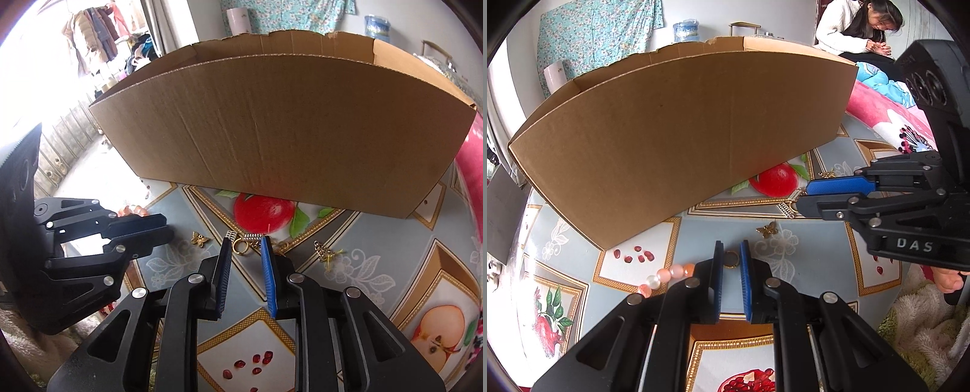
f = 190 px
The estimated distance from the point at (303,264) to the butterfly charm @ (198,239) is 0.084 metres.
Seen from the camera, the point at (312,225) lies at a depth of 0.136 metres.
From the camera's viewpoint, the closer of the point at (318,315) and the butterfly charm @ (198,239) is the point at (318,315).
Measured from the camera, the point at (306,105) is 0.076 metres away.
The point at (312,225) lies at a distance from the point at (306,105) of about 0.091 metres.
